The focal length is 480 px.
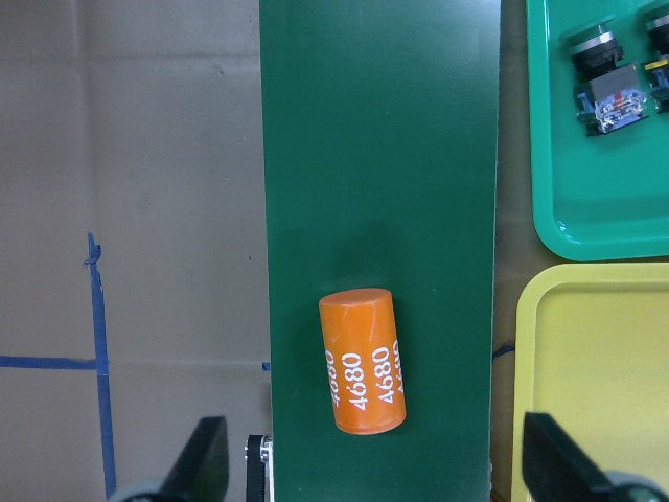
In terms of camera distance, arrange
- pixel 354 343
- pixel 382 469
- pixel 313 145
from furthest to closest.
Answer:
pixel 382 469 → pixel 313 145 → pixel 354 343

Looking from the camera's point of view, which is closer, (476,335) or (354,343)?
(354,343)

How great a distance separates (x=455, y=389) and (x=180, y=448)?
9.75 inches

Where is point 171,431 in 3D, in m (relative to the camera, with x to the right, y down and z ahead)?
(-0.146, 0.158, 0.416)

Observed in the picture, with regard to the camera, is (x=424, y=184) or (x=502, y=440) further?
(x=502, y=440)

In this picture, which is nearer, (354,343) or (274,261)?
(354,343)

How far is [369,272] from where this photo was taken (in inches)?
12.55

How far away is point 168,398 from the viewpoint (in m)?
0.413

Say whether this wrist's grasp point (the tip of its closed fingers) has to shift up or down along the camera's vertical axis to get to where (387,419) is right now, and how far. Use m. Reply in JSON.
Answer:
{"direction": "down", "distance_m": 0.047}

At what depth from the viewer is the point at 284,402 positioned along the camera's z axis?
1.090ft

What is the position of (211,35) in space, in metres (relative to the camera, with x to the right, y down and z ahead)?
(-0.100, -0.164, 0.373)

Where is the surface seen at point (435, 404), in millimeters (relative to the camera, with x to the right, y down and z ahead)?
(64, 106, 328)

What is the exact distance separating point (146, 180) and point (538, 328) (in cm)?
33.7

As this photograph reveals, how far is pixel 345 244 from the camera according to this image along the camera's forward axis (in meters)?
0.317

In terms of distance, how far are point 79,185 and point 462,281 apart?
31.1 cm

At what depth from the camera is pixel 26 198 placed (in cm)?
39.7

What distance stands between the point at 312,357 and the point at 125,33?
287mm

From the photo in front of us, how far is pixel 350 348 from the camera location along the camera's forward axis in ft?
0.949

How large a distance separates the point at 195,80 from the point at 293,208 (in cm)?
14.8

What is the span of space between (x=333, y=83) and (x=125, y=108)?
7.28 inches

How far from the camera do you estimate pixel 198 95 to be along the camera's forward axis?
0.379 m

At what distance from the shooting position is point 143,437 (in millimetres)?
418

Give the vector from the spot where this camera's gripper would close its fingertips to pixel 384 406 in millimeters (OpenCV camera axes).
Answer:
(16, 38, 140)

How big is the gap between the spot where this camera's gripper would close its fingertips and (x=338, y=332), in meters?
0.131

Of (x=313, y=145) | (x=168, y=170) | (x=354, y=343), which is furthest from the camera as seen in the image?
(x=168, y=170)

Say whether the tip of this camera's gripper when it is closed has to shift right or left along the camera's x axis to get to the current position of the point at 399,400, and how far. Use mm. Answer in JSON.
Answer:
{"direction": "right", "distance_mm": 27}

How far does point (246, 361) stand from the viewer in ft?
1.327
